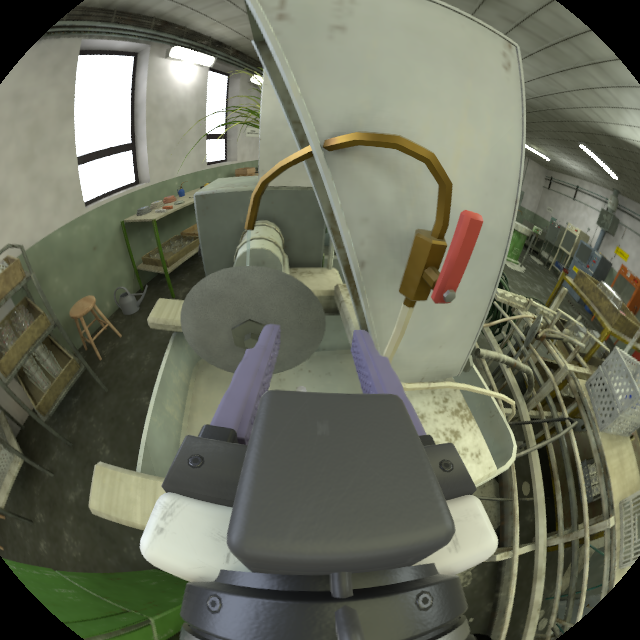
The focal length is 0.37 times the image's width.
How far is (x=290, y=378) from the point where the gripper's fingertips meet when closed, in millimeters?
541

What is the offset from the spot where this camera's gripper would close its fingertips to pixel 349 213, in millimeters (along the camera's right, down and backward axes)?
(28, -106, -26)

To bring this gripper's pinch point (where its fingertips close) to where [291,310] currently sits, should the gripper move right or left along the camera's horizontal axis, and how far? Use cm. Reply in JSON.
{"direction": "left", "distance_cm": 3.9}

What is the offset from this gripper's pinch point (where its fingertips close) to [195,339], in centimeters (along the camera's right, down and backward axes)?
(-20.1, 1.9, -18.7)

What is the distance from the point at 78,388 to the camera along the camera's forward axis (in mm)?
1193

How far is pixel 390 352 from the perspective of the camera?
24.3 cm

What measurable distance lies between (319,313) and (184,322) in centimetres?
21.5

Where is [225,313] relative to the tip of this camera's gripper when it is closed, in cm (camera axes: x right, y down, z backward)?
(-13.6, -2.2, -16.4)

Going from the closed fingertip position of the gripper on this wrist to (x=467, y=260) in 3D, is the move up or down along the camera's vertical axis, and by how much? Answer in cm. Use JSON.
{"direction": "up", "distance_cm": 5.2}

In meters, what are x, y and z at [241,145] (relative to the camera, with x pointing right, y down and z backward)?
(-1.396, -3.103, -3.312)

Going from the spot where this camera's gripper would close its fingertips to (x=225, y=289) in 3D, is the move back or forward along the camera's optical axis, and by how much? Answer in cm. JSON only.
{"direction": "forward", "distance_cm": 13.8}

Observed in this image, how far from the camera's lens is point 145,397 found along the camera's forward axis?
1.312 metres

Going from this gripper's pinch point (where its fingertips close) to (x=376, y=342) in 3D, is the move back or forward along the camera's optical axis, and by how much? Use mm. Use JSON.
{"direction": "forward", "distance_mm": 143}

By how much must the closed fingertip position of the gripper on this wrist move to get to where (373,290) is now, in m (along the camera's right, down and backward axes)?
(0.061, -0.045, -0.087)

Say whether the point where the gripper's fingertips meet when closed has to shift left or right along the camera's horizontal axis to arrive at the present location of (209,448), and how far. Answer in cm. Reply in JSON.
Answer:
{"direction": "left", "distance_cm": 2.7}

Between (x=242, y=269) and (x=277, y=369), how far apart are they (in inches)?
8.28

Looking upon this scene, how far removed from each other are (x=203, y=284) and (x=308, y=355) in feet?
0.724

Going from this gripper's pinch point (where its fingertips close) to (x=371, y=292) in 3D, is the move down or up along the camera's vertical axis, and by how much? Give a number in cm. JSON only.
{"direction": "up", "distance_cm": 4.3}

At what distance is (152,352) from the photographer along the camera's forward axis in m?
1.616

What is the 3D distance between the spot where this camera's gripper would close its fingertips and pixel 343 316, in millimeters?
418
